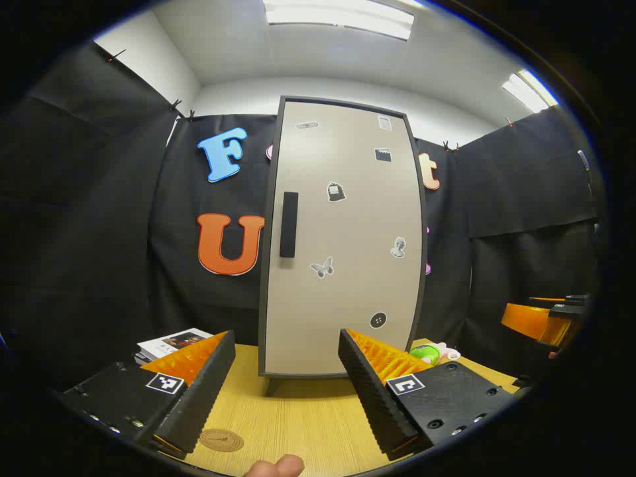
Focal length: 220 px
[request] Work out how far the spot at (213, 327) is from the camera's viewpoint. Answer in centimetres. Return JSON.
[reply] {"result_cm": 74}
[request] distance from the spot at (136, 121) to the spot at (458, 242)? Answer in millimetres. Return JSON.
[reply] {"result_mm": 1875}
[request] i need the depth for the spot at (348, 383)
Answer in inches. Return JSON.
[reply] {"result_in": 21}
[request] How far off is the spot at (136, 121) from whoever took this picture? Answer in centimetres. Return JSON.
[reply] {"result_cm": 60}
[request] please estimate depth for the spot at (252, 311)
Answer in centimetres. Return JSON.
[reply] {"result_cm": 77}
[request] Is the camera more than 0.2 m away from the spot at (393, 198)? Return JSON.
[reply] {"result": true}
